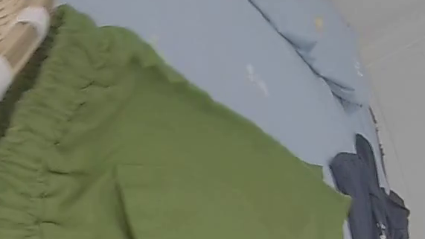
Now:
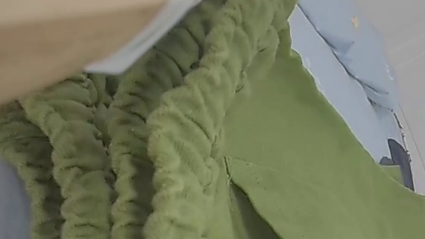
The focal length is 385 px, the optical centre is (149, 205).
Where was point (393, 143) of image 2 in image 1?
[360, 138]
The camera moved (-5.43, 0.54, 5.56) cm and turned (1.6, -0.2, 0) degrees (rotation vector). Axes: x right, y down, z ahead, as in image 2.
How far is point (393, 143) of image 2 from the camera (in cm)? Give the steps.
In image 1: (360, 138)
Lens distortion: too large to triangulate
Estimated depth ≈ 76.7 cm
